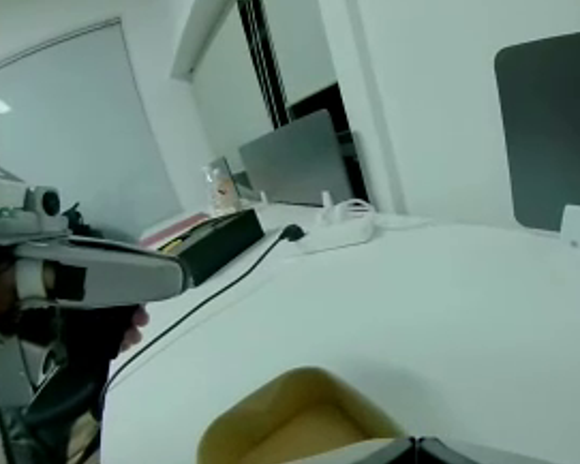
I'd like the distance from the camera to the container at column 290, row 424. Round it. 0.24 metres.
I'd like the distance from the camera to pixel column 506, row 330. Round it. 0.24 metres.
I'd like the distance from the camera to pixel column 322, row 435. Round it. 0.22 metres.
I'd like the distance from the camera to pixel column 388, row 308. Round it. 0.35 metres.
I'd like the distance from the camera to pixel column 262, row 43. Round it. 1.45 metres.
